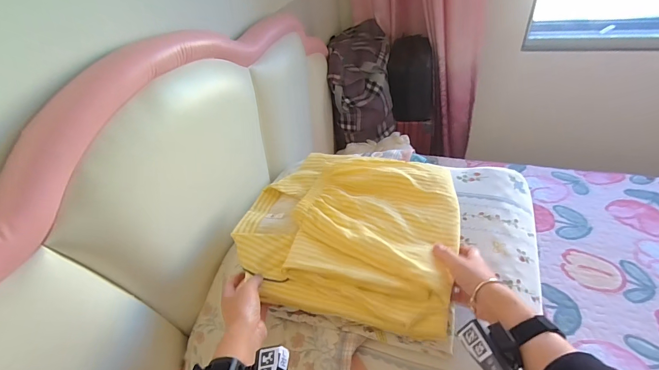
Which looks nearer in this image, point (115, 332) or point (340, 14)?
point (115, 332)

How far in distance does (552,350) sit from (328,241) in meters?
0.30

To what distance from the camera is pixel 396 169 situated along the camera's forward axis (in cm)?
60.8

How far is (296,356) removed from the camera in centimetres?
49.4

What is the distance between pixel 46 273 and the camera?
386 millimetres

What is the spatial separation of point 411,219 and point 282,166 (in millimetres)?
456

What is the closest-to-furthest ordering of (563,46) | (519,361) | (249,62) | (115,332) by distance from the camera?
(519,361) < (115,332) < (249,62) < (563,46)

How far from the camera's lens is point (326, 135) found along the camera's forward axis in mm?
1189

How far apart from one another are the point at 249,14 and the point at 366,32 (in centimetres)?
58.0

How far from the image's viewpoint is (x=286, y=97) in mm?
889

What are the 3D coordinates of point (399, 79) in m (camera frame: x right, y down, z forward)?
(0.255, -0.384, 1.217)

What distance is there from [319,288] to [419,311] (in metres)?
0.14

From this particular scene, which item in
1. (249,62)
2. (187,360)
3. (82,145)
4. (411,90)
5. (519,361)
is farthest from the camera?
(411,90)

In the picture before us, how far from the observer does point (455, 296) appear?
19.44 inches

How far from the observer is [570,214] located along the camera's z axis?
1.01m

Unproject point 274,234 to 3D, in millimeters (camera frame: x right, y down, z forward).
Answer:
(-92, 83, 558)

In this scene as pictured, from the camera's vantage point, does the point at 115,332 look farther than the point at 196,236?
No

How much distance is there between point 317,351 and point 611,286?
31.25 inches

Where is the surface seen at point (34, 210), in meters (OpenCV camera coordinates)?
(-0.325, 0.029, 0.369)

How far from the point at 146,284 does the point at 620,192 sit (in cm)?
130.7

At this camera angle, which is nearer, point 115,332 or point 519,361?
point 519,361

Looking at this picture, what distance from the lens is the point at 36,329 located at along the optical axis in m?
0.38

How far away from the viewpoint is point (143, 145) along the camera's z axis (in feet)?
1.59
